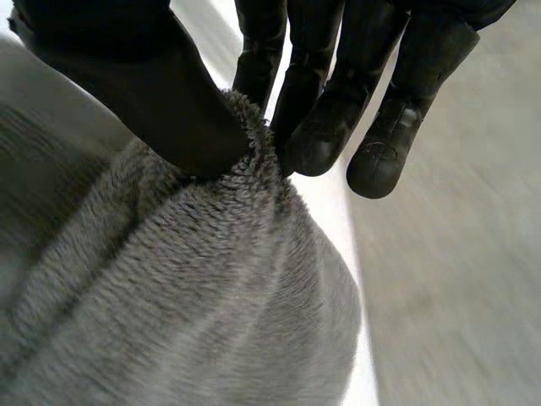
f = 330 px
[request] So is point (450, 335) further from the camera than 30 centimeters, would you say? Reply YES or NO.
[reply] YES
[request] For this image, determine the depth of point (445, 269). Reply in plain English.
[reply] I'd say 58.6 centimeters.
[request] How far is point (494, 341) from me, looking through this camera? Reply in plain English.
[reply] About 51.5 centimeters from the camera.
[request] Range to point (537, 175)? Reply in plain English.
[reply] Depth: 56.5 centimeters.
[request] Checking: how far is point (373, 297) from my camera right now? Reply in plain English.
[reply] The depth is 63.2 centimeters.
